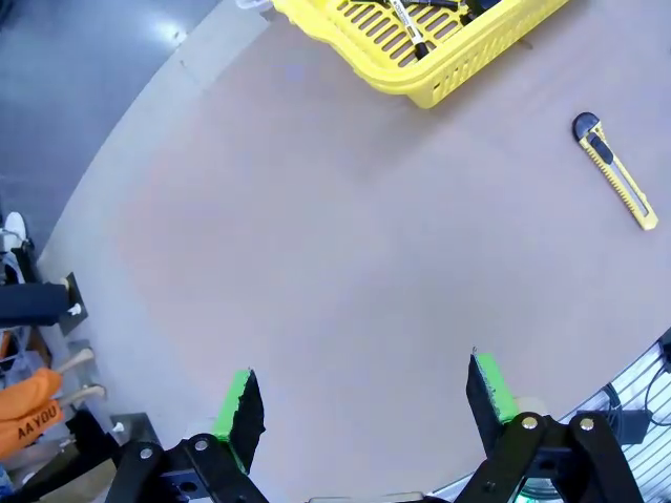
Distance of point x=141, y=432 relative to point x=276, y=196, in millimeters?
1975
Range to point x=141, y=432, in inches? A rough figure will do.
69
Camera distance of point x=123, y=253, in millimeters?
530
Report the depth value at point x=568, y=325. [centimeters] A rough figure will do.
35
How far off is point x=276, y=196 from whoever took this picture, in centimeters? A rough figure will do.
44
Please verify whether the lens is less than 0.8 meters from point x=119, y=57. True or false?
False.
